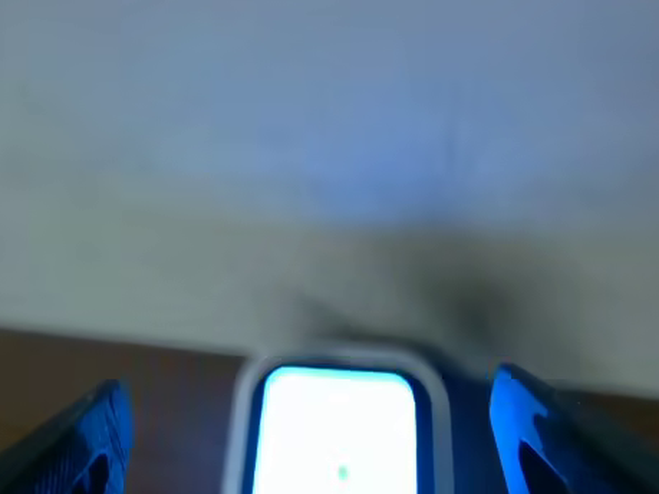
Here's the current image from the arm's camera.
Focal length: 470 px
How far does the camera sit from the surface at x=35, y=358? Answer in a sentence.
The surface at x=35, y=358 has a depth from the camera of 0.31 metres.
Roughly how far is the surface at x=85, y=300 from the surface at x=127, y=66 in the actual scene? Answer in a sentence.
A straight line from the surface at x=85, y=300 to the surface at x=127, y=66 would be 0.18 metres long.
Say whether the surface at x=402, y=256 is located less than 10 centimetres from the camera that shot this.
no
